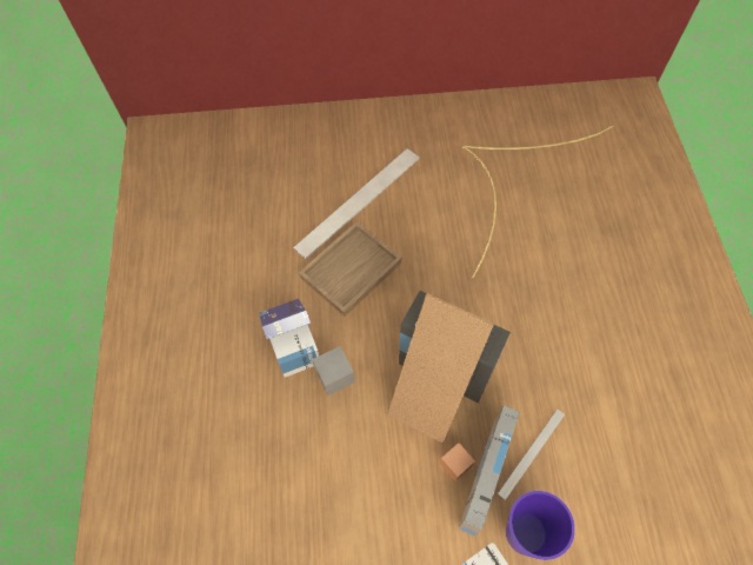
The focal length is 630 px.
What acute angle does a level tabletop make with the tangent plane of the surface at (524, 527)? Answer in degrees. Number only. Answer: 0
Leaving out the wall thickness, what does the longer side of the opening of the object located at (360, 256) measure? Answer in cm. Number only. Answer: 10.5
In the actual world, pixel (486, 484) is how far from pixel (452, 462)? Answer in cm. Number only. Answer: 6.2
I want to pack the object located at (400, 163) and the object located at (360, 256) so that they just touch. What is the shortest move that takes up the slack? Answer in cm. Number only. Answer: 1.5
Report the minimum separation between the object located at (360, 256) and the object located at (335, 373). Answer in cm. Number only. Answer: 5.8
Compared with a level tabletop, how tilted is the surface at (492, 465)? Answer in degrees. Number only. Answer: 1
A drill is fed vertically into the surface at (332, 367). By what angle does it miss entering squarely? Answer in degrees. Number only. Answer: 0
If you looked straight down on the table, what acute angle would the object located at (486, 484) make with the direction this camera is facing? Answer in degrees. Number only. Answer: 24
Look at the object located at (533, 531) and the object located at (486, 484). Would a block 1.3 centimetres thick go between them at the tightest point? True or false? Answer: True
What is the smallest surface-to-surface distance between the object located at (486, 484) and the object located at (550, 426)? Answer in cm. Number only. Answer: 1.0
